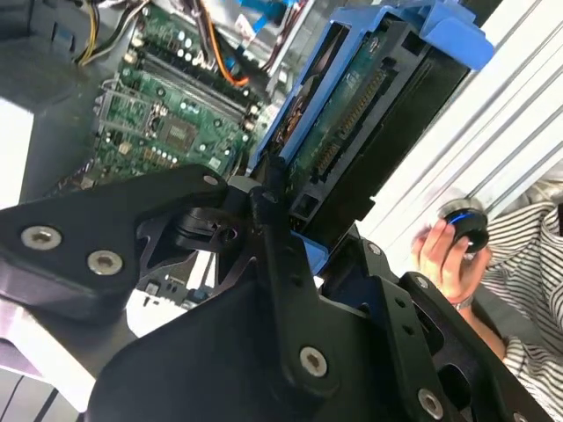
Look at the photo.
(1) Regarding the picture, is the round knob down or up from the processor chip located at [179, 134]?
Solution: down
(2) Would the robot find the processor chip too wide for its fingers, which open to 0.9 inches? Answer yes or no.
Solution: yes
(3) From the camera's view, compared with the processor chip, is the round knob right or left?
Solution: right
